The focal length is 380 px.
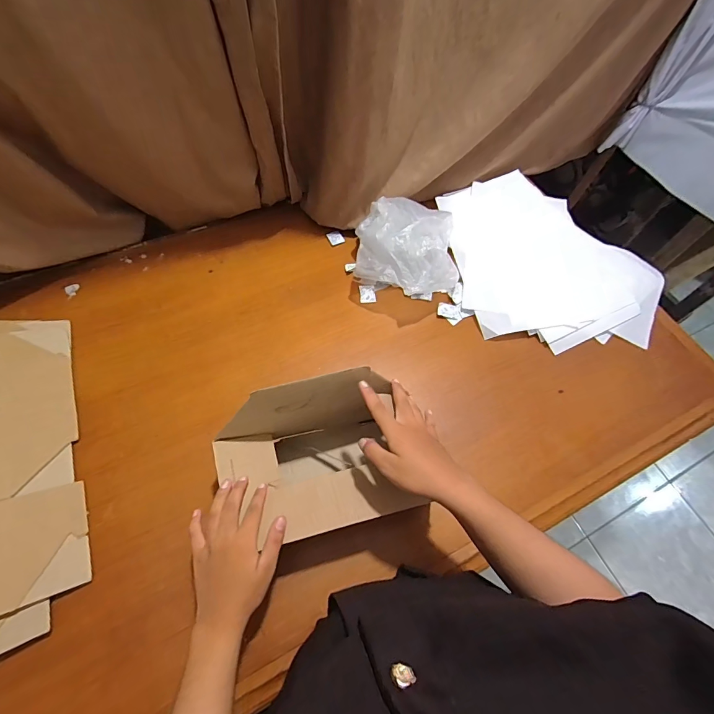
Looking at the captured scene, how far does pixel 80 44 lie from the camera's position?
442 millimetres

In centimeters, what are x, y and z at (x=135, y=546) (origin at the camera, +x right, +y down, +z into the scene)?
(-30.1, 25.8, 51.7)

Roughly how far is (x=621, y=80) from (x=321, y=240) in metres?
0.709

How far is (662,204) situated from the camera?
4.039 feet

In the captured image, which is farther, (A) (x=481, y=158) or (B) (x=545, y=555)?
(A) (x=481, y=158)

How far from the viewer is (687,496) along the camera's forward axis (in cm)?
128.3

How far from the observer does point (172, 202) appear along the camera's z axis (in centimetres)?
68.5

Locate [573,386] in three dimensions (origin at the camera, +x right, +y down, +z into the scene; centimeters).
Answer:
(37.4, 5.1, 65.7)

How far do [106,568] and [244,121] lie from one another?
2.216 ft

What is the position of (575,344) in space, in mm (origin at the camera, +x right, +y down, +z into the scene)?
(398, -22, 693)

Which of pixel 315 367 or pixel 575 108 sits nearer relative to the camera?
pixel 315 367

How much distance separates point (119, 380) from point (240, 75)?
1.633ft

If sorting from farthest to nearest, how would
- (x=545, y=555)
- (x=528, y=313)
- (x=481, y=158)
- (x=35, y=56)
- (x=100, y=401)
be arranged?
(x=528, y=313)
(x=481, y=158)
(x=100, y=401)
(x=35, y=56)
(x=545, y=555)

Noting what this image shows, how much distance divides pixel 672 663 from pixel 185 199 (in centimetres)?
80.6

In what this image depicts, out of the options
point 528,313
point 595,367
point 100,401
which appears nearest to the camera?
point 100,401

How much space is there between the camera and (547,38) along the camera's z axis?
64.7cm

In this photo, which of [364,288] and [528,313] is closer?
[364,288]

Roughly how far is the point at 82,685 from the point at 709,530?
5.437ft

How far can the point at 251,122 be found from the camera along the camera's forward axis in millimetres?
601

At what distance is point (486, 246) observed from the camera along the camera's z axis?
3.320 feet

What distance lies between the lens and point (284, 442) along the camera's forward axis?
588mm

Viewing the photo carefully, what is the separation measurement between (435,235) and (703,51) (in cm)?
69.3

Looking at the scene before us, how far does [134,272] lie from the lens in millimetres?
721
